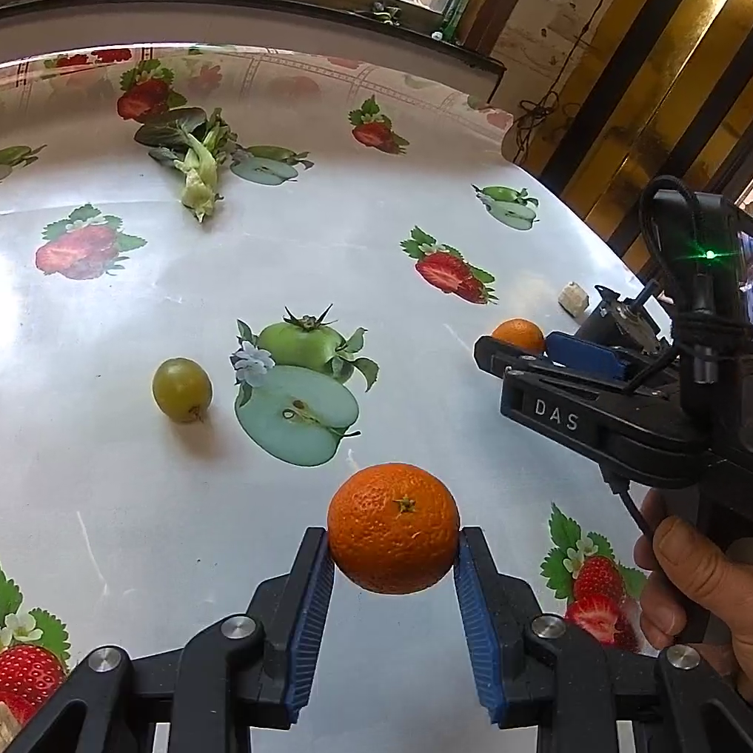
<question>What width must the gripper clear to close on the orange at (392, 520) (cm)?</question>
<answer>3 centimetres</answer>
